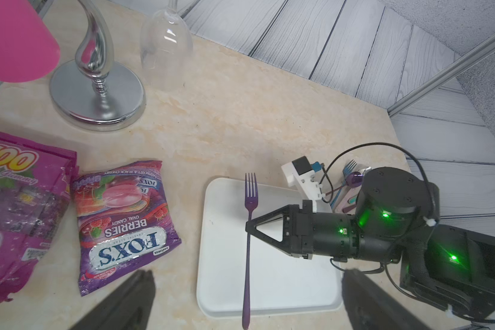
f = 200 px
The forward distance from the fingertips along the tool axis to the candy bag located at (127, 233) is 15.0 cm.
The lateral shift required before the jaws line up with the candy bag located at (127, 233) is 16.1 cm to the left.
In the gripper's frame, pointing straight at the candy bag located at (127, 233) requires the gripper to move down.
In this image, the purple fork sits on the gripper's right.
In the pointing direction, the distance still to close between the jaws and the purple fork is 25.6 cm.
